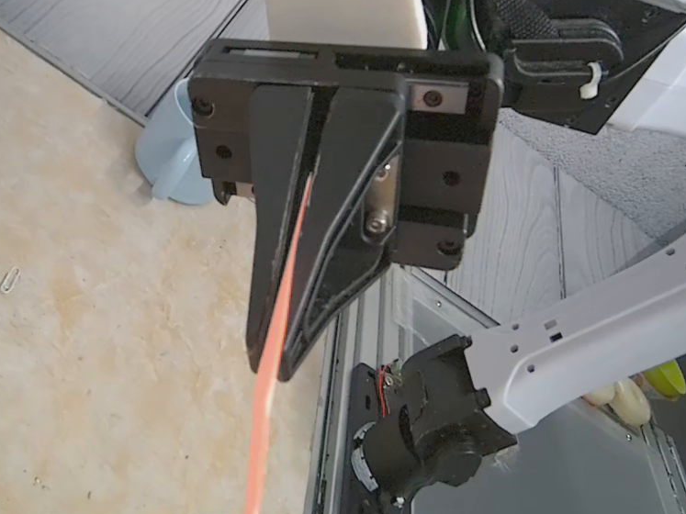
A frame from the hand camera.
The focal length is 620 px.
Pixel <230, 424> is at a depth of fifty-two centimetres.
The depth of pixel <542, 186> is seventy-nine centimetres.
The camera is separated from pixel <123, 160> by sixty-one centimetres.
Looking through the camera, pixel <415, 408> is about fifty-three centimetres away.
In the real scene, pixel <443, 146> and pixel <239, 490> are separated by thirty-six centimetres, point to point.
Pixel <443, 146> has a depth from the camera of twenty-one centimetres.
